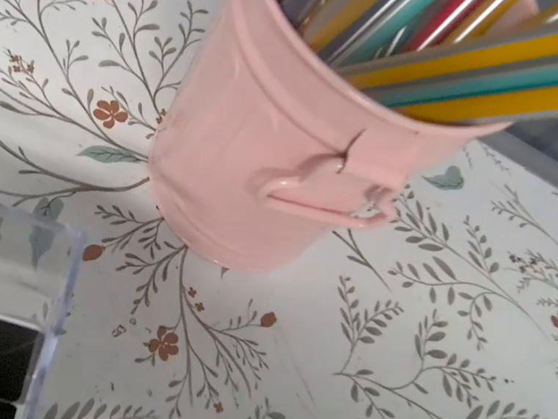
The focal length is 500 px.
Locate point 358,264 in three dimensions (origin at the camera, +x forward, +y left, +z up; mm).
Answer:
(268, -35, -26)

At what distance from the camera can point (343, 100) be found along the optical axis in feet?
0.47

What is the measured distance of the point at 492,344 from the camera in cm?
28.7

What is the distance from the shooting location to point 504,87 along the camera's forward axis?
0.14m

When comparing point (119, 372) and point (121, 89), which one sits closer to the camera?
point (119, 372)

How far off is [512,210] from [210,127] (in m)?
0.22

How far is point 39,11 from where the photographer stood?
9.23 inches

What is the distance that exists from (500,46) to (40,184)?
0.543 feet

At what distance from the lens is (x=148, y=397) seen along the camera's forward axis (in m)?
0.19

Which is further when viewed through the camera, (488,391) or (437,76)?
(488,391)

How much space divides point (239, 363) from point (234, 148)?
9.2 cm

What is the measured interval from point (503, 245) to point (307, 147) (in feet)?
0.65

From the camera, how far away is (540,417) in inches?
11.16

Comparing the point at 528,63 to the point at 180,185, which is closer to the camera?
the point at 528,63

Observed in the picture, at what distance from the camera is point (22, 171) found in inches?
7.83

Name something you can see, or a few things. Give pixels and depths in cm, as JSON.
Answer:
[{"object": "pink metal pencil cup", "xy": [272, 156], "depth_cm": 16.5}]

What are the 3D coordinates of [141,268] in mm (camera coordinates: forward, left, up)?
(210, 60, -24)

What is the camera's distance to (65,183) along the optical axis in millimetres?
207
